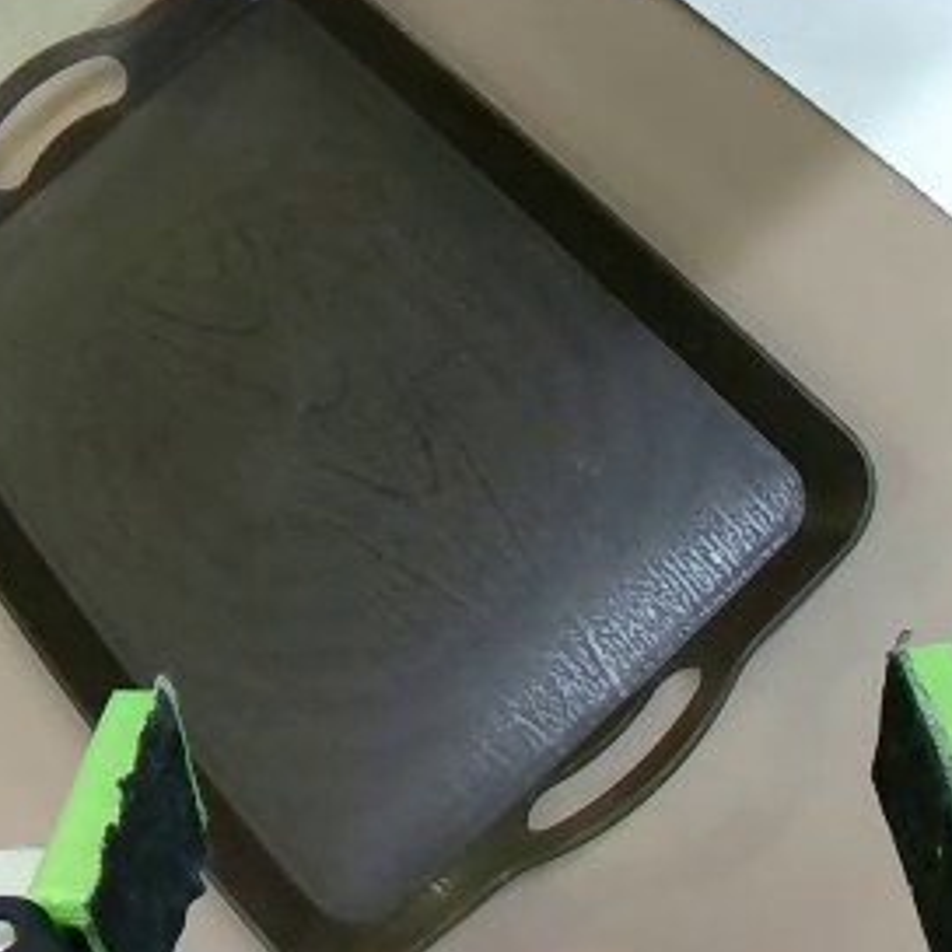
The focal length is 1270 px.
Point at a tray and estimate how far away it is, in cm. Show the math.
Location: (306, 407)
Edge pixels: (78, 706), (566, 179)
Apparent size = √((566 - 78)² + (706 - 179)²) = 718 px
Real size ≈ 29.1 cm
Distance = focal length · real size / apparent size = 1270 · 29.1 / 718 = 51.5 cm
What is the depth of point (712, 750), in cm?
45.2
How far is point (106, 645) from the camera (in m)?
0.496
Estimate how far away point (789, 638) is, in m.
0.464
